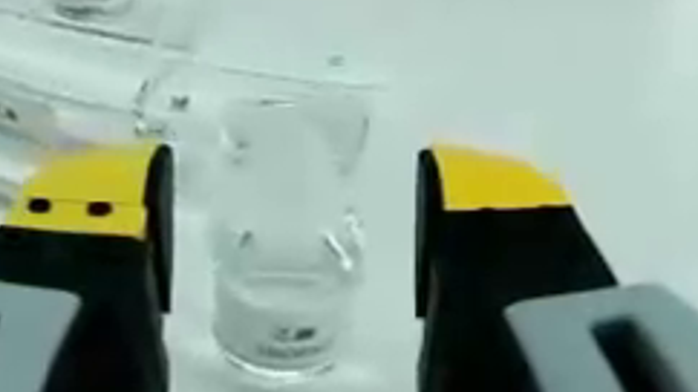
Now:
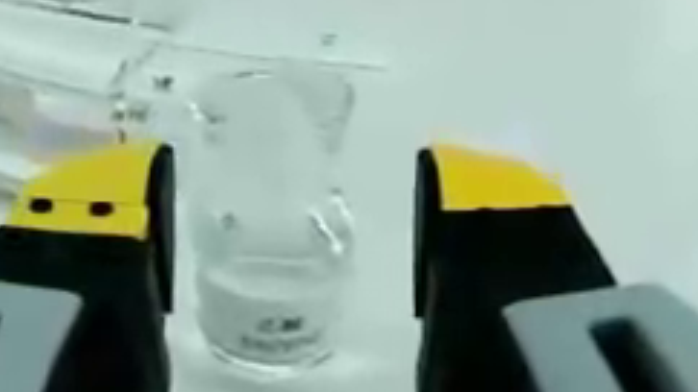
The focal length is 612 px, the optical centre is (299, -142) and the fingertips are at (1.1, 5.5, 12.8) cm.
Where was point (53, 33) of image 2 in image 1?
[72, 51]
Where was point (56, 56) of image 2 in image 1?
[75, 73]
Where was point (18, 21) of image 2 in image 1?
[38, 39]
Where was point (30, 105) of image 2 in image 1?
[52, 121]
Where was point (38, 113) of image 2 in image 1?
[60, 129]
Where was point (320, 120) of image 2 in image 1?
[338, 147]
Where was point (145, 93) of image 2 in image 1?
[163, 112]
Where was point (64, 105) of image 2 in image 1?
[86, 121]
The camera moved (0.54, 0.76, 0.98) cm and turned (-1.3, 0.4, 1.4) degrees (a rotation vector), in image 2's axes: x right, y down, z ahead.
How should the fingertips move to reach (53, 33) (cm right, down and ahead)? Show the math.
Same point in image 1: (72, 51)
Lens distortion: too large to triangulate
Depth by eye ≈ 23.1 cm
Right of the camera ≈ -10.2 cm
Down from the camera ≈ 7.3 cm
From the fingertips = (right, down, depth) − fingertips = (-10.2, 7.3, 23.1) − (1.1, 5.5, 12.8) = (-11.3, 1.8, 10.3) cm
Would closing now pinch that exact spot? no
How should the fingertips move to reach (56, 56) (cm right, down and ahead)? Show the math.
Same point in image 1: (75, 73)
Lens distortion: too large to triangulate
Depth by eye ≈ 22.2 cm
Right of the camera ≈ -9.8 cm
Down from the camera ≈ 7.9 cm
From the fingertips = (right, down, depth) − fingertips = (-9.8, 7.9, 22.2) − (1.1, 5.5, 12.8) = (-10.9, 2.4, 9.4) cm
Would closing now pinch that exact spot? no
